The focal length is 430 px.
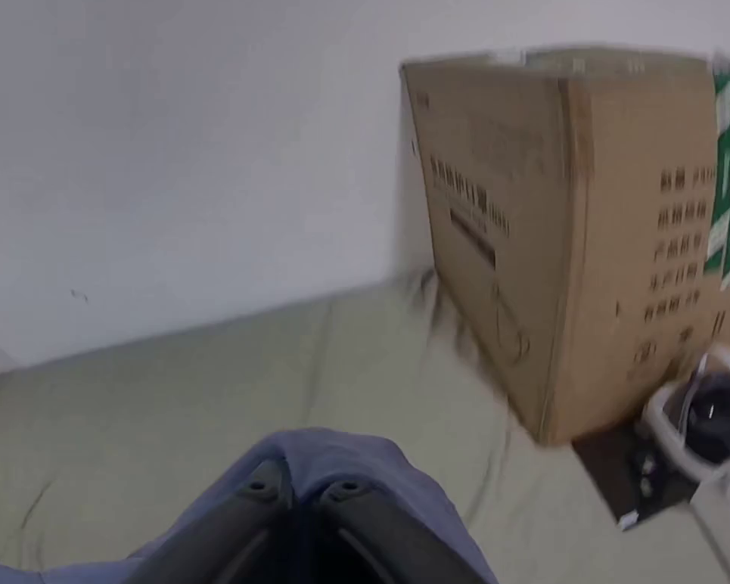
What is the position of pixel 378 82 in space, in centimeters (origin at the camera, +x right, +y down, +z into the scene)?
(4.1, -46.5, 88.9)

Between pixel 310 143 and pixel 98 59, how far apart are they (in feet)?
1.74

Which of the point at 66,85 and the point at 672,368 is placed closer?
the point at 672,368

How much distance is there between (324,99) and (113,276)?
69.4cm

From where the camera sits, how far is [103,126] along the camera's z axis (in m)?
0.81

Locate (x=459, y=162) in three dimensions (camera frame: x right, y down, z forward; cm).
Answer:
(17.1, -22.7, 73.1)

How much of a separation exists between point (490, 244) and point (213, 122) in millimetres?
638

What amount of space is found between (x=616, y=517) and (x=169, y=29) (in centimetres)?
117.6

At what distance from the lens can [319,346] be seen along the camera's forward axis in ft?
3.00

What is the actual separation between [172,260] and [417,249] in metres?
0.62

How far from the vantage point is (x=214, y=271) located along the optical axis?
1030 millimetres

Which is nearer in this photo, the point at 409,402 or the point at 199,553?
the point at 199,553

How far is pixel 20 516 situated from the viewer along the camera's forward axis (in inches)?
21.92

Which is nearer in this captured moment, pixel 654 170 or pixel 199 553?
pixel 199 553

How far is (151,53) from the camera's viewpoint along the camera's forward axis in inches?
29.85

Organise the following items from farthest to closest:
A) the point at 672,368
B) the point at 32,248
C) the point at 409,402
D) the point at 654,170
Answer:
the point at 32,248 → the point at 409,402 → the point at 672,368 → the point at 654,170

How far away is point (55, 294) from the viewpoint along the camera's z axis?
969 millimetres

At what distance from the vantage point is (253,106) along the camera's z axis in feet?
2.83

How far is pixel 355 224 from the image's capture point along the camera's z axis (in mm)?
1040

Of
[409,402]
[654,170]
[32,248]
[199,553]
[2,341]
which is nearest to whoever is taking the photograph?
[199,553]

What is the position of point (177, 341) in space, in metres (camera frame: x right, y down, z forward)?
(-0.480, 0.130, 1.028)

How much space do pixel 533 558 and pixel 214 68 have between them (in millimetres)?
1038

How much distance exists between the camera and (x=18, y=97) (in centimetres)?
71.6
